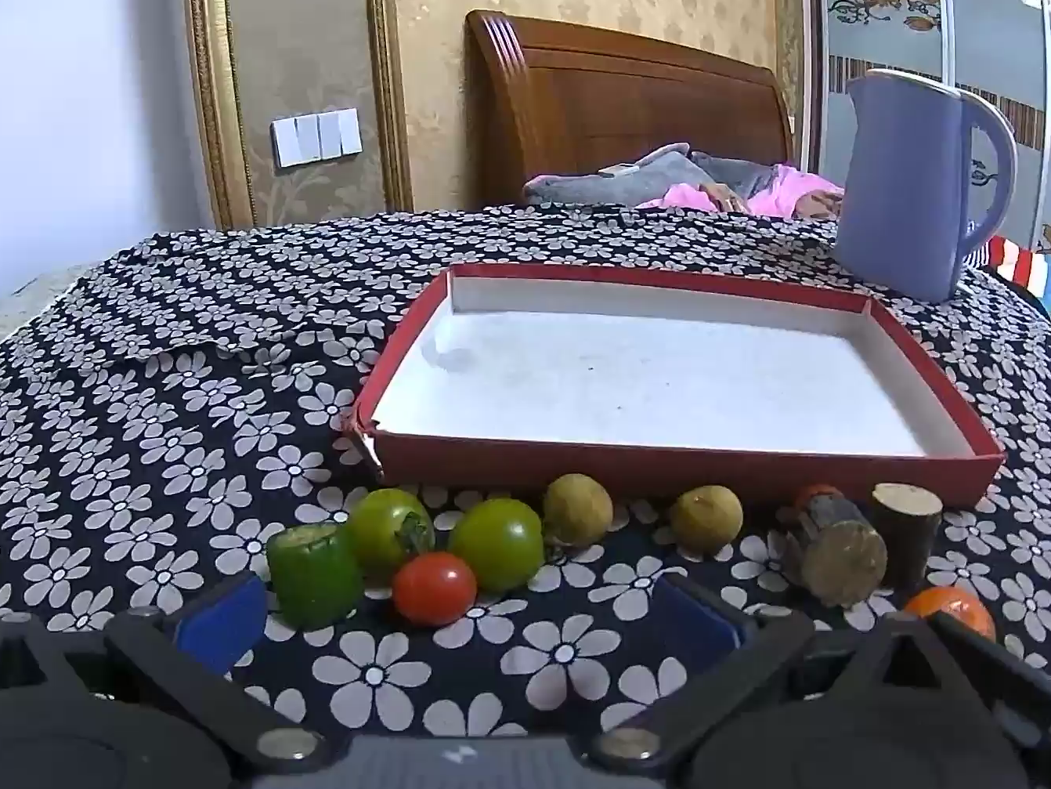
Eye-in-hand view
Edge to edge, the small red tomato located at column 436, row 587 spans three centimetres.
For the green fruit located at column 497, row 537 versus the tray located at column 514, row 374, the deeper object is the tray.
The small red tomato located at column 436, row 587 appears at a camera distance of eighteen centimetres.
